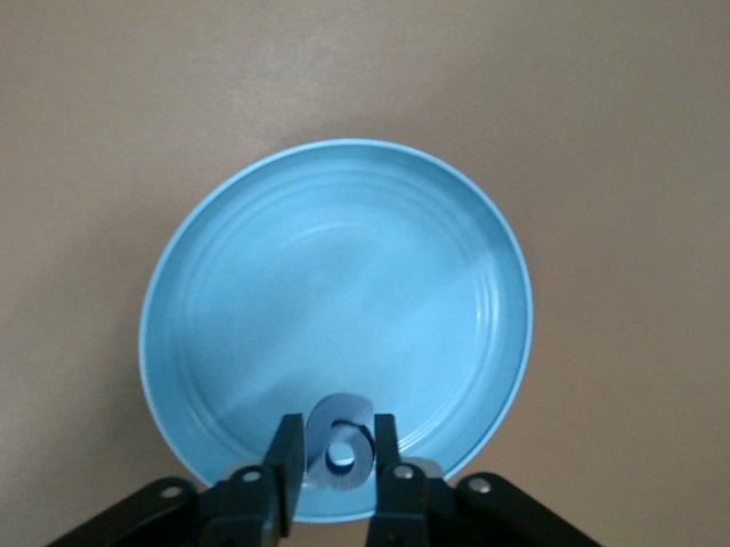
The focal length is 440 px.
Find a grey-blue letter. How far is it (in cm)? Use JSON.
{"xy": [340, 442], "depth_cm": 14.4}
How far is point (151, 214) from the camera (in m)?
0.206
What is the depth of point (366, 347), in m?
0.241
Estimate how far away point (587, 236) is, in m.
0.270
